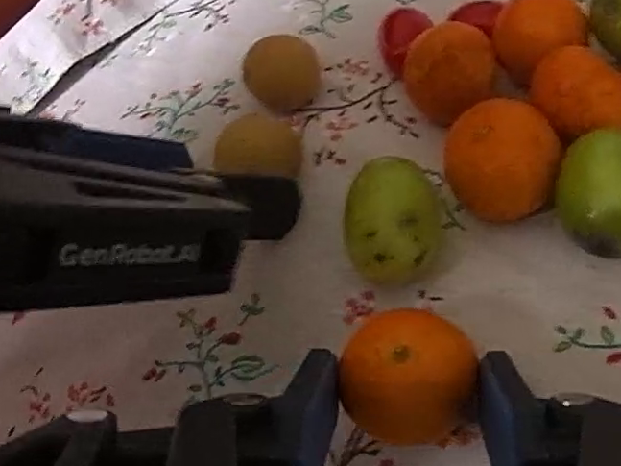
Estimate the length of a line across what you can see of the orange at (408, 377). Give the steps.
Physical size ≈ 2.6 cm
Edge pixels: (408, 308), (408, 445)
Apparent size = 445 − 308 = 137 px
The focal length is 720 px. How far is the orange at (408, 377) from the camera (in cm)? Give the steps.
Depth = focal length × physical size / apparent size = 720 × 2.6 / 137 = 13.7 cm
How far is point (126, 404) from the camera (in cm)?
19.5
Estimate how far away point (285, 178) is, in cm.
20.1
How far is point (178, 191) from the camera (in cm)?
14.5
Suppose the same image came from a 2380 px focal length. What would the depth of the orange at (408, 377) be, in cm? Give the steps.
Depth = focal length × physical size / apparent size = 2380 × 2.6 / 137 = 45.2 cm
